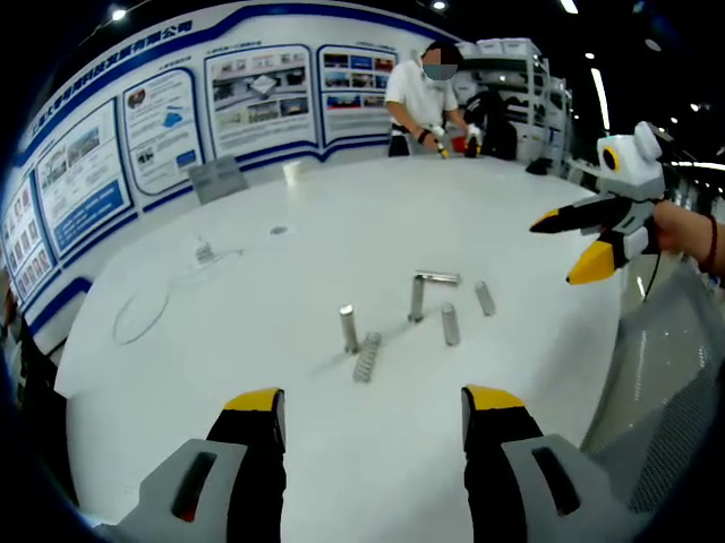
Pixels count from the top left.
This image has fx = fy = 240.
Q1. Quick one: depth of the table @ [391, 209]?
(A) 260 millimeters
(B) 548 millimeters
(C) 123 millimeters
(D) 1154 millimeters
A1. B

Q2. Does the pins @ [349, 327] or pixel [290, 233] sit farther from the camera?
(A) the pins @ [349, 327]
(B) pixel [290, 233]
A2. B

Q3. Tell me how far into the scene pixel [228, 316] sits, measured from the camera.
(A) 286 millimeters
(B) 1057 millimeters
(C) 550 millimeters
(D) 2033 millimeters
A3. A

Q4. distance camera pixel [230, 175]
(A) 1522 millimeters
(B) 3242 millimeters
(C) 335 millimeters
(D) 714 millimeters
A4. A

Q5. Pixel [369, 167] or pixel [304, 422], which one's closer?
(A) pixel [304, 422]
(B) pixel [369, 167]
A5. A

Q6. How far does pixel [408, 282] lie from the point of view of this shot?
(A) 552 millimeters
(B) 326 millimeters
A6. B

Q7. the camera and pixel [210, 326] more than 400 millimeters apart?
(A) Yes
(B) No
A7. B

